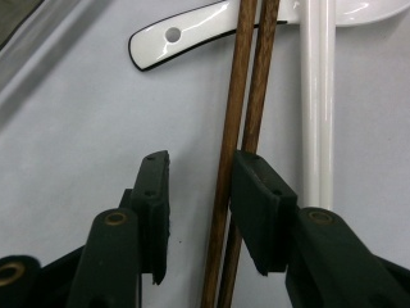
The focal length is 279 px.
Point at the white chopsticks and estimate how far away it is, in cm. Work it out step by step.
Pixel: (318, 96)
Endpoints: (302, 104), (332, 104)
Apparent size = 332 - 302 = 30 px
Actual size ≈ 1.2 cm
Depth = focal length * actual size / apparent size = 279 * 1.2 / 30 = 11.2 cm
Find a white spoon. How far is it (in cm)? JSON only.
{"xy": [189, 34], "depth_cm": 11.6}
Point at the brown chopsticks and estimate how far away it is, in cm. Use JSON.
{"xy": [232, 127], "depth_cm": 10.2}
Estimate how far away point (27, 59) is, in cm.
12.1
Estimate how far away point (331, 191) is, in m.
0.123
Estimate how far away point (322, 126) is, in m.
0.120
